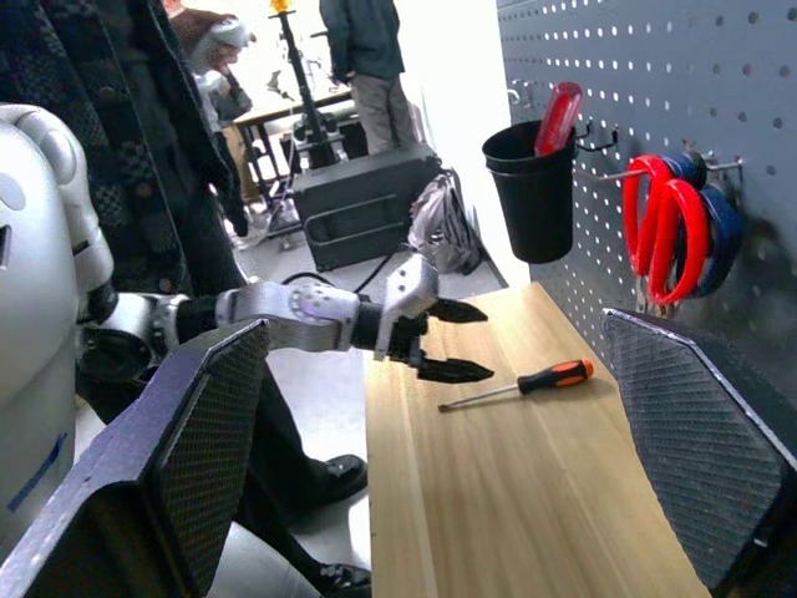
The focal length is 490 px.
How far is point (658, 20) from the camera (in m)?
0.315
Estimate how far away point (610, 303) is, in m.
0.532
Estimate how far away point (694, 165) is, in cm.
27.7
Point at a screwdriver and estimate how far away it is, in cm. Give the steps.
Pixel: (574, 373)
Opposite edges: (439, 406), (593, 368)
Size in pixels = sqrt((593 - 439)^2 + (406 - 368)^2) = 159 px
True size ≈ 17.9 cm
Distance = focal length * true size / size in pixels = 490 * 17.9 / 159 = 55.2 cm
